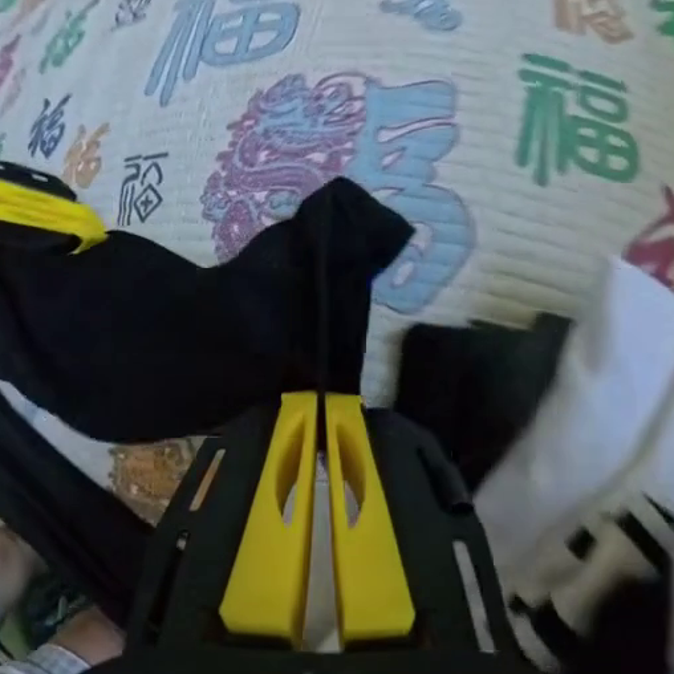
Query: I wonder if point (571, 267) is further away from the camera than point (43, 442). Write 1 for yes and 0 for no.
Result: 0
Query: How far does point (254, 145) lie from the point of view of this shot?
Result: 21.3 cm
Query: Depth check: which is nearer the camera, point (108, 457) or point (499, 96)?
Result: point (499, 96)
Query: please estimate depth for point (47, 500)
Result: 26.2 cm
